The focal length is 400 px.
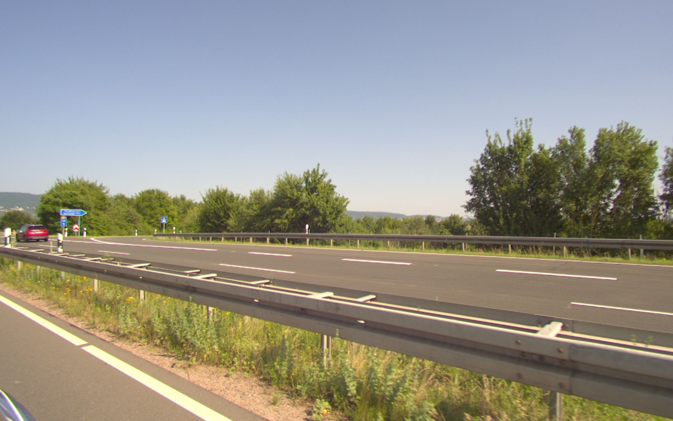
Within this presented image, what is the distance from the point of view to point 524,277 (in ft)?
34.3

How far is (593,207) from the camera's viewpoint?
18.6 meters

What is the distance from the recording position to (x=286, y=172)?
1251 inches

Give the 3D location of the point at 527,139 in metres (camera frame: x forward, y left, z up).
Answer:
(19.72, -9.34, 3.38)

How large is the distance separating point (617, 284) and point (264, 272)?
9.31 metres

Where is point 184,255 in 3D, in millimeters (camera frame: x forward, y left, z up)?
(18726, 7099, -2039)

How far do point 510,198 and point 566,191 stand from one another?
2704mm

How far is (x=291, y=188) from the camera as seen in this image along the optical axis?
1264 inches

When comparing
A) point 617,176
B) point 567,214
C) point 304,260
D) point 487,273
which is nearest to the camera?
point 487,273

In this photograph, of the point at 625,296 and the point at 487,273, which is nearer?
the point at 625,296

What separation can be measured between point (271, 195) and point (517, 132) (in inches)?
888

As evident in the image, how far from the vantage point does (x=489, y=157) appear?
21661 millimetres

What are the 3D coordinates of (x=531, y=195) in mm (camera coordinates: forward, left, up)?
(21074, -10211, 729)

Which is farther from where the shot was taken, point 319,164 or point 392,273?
point 319,164

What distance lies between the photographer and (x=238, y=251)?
811 inches

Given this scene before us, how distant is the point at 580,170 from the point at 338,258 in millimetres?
11410

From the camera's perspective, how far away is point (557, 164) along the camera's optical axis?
18605 millimetres

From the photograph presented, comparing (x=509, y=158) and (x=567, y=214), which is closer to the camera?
(x=567, y=214)

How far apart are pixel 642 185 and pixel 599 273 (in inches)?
365

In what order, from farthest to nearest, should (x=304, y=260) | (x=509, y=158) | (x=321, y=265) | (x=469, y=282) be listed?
1. (x=509, y=158)
2. (x=304, y=260)
3. (x=321, y=265)
4. (x=469, y=282)

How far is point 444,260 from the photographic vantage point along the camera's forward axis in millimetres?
14268

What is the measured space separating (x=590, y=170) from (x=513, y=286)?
1150 cm

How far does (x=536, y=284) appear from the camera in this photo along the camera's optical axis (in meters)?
9.40
